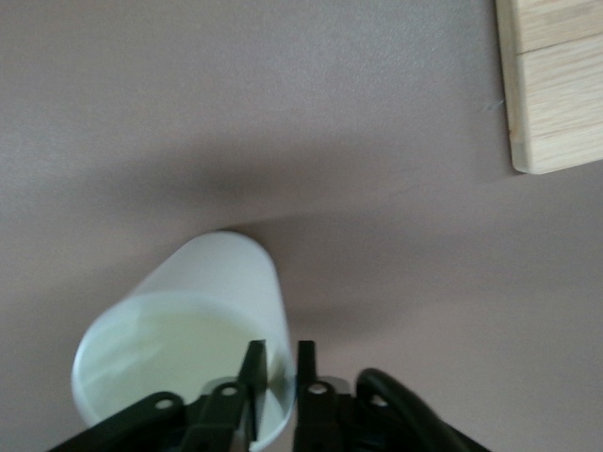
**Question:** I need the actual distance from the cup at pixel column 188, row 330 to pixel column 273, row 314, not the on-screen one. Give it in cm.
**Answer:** about 4.4 centimetres

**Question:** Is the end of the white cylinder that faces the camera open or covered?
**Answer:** It is open.

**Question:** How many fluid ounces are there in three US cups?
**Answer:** There are 24 US fluid ounces in three US cups.

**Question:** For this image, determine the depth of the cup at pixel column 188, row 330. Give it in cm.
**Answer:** about 16.7 centimetres

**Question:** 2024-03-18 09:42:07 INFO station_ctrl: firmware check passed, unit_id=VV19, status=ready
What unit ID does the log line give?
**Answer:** The unit ID in the log line is VV19.

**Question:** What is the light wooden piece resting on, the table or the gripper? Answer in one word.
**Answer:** Table

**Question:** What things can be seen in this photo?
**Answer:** There is a white cylindrical container, a piece of light wood and a black gripper over a plain greyish surface.

